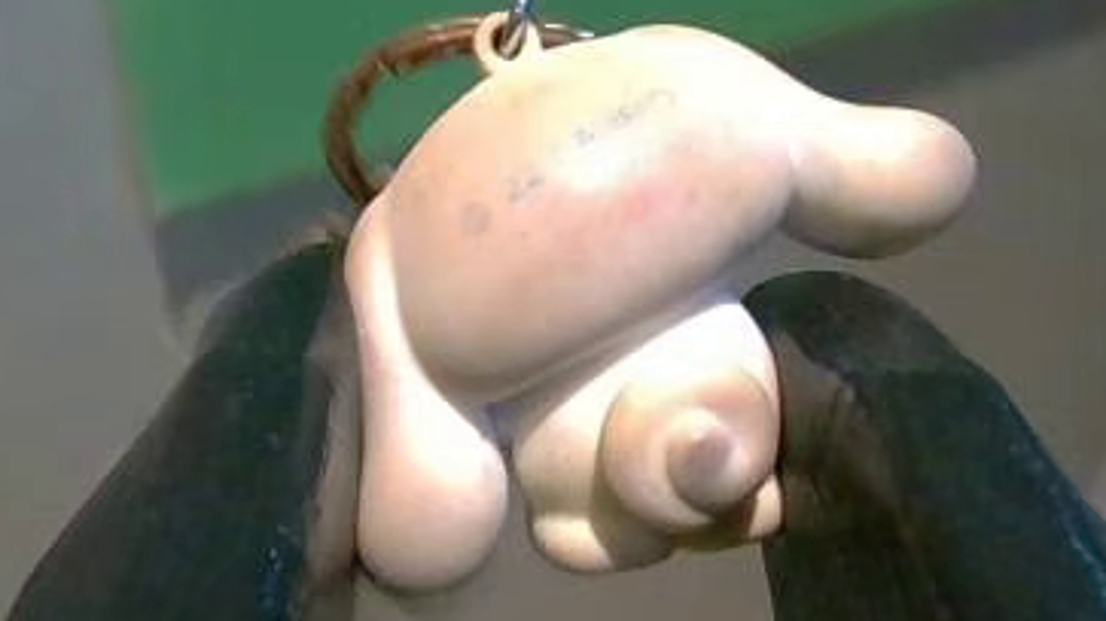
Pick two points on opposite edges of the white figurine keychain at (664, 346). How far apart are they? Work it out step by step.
True size ~ 3.6 cm
Opposite edges: (640, 29), (680, 545)
Apparent size = sqrt((680 - 640)**2 + (545 - 29)**2) = 518 px
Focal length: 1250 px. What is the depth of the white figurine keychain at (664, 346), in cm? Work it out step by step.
Distance = focal length * true size / apparent size = 1250 * 3.6 / 518 = 8.7 cm
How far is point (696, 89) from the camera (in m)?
0.086
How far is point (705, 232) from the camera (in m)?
0.084
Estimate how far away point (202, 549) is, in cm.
6.4
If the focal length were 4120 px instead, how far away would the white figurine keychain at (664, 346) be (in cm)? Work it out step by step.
Distance = focal length * true size / apparent size = 4120 * 3.6 / 518 = 28.6 cm
